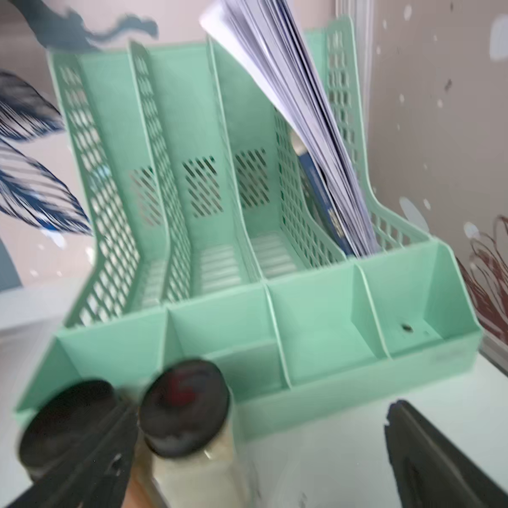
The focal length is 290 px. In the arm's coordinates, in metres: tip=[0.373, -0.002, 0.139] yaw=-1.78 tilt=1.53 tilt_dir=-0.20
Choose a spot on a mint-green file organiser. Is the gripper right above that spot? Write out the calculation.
Mint-green file organiser: pixel (316, 334)
Spot straight below the gripper: below the picture
Gap right in the picture ≈ 0.042 m
Gap up in the picture ≈ 0.149 m
Picture right, in the arm's axes = (cos(yaw), sin(yaw)) = (cos(-1.78), sin(-1.78)) = (-0.208, -0.978)
Picture up, in the arm's axes = (-sin(yaw), cos(yaw)) = (0.978, -0.208)
Move = gap right · picture right + gap up · picture up = 0.042 · (-0.208, -0.978) + 0.149 · (0.978, -0.208) = (0.137, -0.072) m
Target = tip + move = (0.373, -0.002) + (0.137, -0.072) = (0.510, -0.074) m
Distance to move = √(0.137² + (-0.072)²) = 0.155 m
Lined up (within 0.02 m)? 0.155 ≥ 0.02, so no
